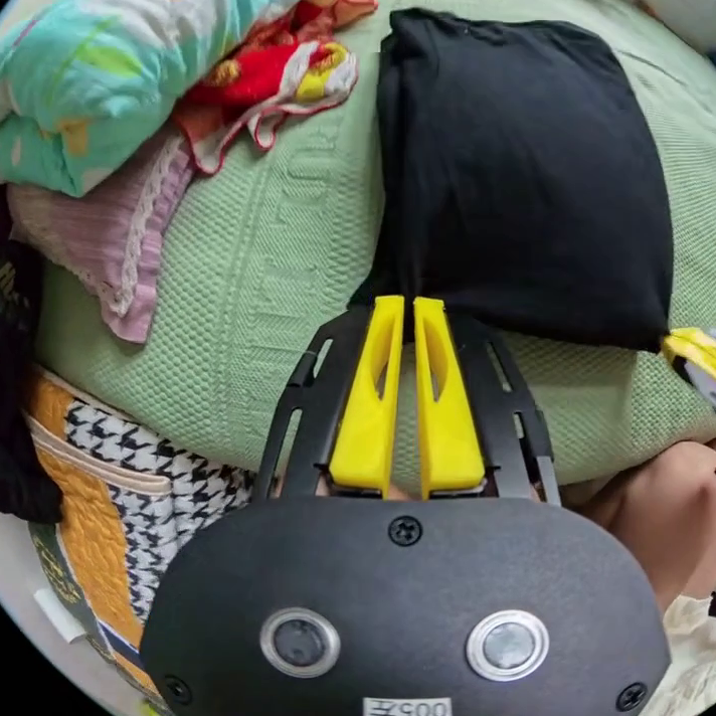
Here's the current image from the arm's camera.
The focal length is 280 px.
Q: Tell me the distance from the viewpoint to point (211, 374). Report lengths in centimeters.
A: roughly 23.2 centimeters
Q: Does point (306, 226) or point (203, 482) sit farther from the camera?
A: point (203, 482)
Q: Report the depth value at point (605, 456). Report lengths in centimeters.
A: roughly 22.5 centimeters
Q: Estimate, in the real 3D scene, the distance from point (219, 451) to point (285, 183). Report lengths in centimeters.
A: roughly 25.5 centimeters
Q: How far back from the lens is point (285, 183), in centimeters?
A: roughly 23.1 centimeters
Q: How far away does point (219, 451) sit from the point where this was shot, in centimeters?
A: roughly 25.0 centimeters
